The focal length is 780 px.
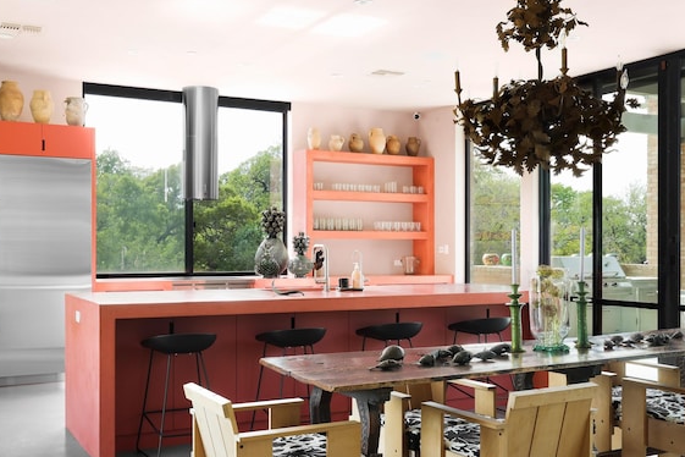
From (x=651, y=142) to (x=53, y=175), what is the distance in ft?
18.1

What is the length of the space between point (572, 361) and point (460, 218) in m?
6.17

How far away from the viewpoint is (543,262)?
8413 mm

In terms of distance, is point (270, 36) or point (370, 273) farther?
point (370, 273)

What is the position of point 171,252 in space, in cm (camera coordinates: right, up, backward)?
(-192, -27, -881)

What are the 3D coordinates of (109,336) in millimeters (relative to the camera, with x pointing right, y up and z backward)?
(-1366, -633, -4604)

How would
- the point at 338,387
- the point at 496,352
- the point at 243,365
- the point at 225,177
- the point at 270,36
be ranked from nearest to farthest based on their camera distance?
the point at 338,387, the point at 496,352, the point at 243,365, the point at 270,36, the point at 225,177

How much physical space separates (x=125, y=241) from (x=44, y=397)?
233cm

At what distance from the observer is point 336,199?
9.34m

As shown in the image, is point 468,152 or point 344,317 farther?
point 468,152

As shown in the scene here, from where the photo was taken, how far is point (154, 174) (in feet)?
28.8

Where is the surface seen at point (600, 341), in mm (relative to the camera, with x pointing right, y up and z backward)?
(1359, -596, -4111)

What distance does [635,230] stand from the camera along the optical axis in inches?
281

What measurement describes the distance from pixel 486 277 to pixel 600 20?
164 inches

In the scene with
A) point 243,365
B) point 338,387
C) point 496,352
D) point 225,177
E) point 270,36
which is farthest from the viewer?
point 225,177

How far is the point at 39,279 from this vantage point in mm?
7349

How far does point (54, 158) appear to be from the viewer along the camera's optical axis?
747 centimetres

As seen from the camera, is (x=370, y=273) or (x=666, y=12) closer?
(x=666, y=12)

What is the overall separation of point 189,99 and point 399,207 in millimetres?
3119

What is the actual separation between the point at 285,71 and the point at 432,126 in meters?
2.78

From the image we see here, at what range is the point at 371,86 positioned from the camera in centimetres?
841

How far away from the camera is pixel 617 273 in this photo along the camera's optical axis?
732 cm

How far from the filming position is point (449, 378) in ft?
10.2
